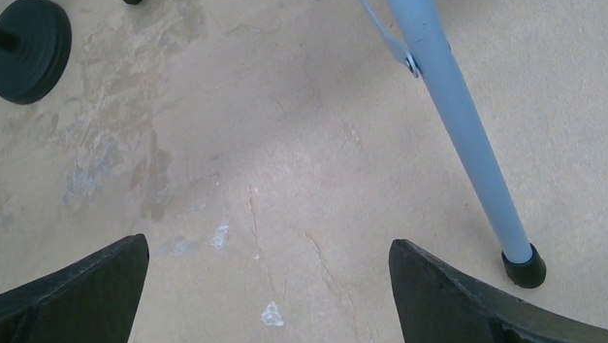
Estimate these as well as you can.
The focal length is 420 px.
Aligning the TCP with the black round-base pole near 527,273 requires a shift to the right.
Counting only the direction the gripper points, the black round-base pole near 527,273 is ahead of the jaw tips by 2.8 centimeters.
